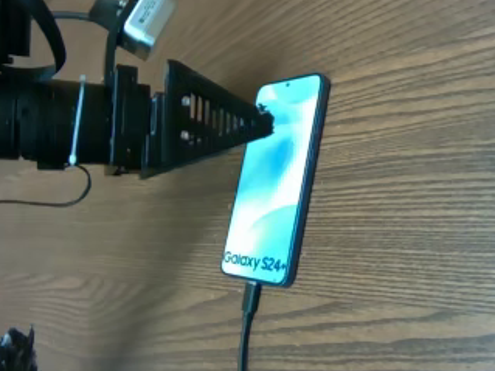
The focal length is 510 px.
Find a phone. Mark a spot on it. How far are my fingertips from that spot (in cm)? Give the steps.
Where the fingertips would meet: at (296, 362), depth ≈ 9.5 cm
Phone: at (259, 260), depth ≈ 36.5 cm
Ahead = object depth − fingertip depth = 36.5 − 9.5 = 27.0 cm
Right of the fingertips ≈ -2.7 cm
Down from the fingertips ≈ 2.5 cm
Distance = √(ahead² + right² + down²) = √(27.0² + (-2.7)² + 2.5²) = 27.2 cm
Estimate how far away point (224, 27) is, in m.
0.506
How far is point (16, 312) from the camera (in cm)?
68.0
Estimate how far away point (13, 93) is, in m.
0.312
